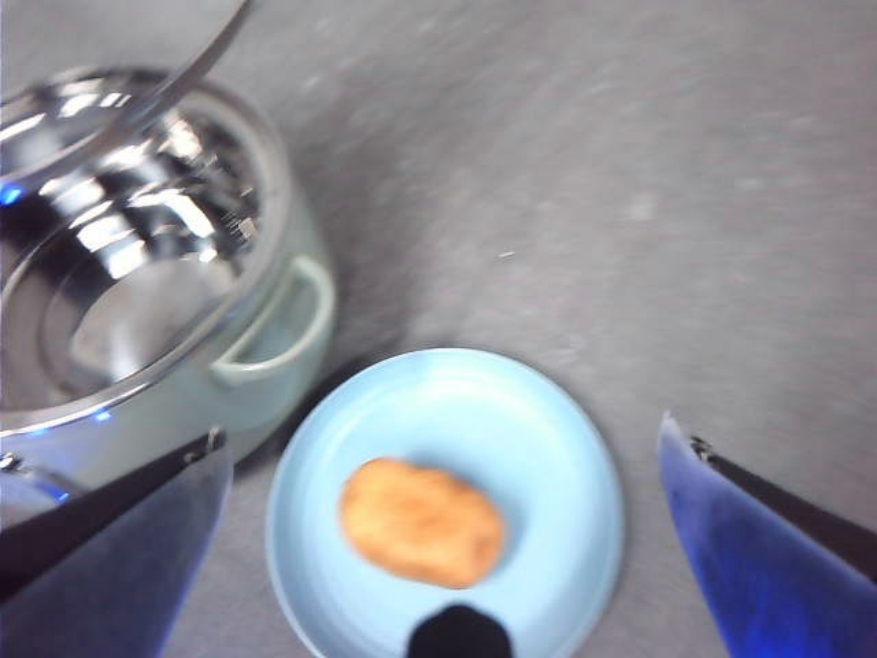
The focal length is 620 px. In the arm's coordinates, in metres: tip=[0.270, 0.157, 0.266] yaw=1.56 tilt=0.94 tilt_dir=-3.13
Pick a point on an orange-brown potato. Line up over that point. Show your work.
Orange-brown potato: pixel (415, 521)
Spot straight below the gripper: (453, 614)
Error right in the image ≈ -0.019 m
Error up in the image ≈ 0.036 m
Image right, in the arm's axes = (cos(yaw), sin(yaw)) = (cos(1.56), sin(1.56)) = (0.011, 1.000)
Image up, in the arm's axes = (-sin(yaw), cos(yaw)) = (-1.000, 0.011)
Move = error right × image right + error up × image up = -0.019 × (0.011, 1.000) + 0.036 × (-1.000, 0.011) = (-0.036, -0.019) m
New position = tip + move = (0.270, 0.157) + (-0.036, -0.019) = (0.234, 0.138) m
Distance to move = √((-0.036)² + (-0.019)²) = 0.041 m
Lined up before the move (within 0.02 m)? 0.041 ≥ 0.02, so no
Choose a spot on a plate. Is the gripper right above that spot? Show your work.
Plate: pixel (467, 411)
Spot straight below the gripper: (453, 614)
Error right in the image ≈ 0.009 m
Error up in the image ≈ 0.118 m
Image right, in the arm's axes = (cos(yaw), sin(yaw)) = (cos(1.56), sin(1.56)) = (0.011, 1.000)
Image up, in the arm's axes = (-sin(yaw), cos(yaw)) = (-1.000, 0.011)
Move = error right × image right + error up × image up = 0.009 × (0.011, 1.000) + 0.118 × (-1.000, 0.011) = (-0.118, 0.010) m
New position = tip + move = (0.270, 0.157) + (-0.118, 0.010) = (0.152, 0.167) m
Distance to move = √((-0.118)² + 0.010²) = 0.118 m
Lined up (within 0.02 m)? 0.118 ≥ 0.02, so no
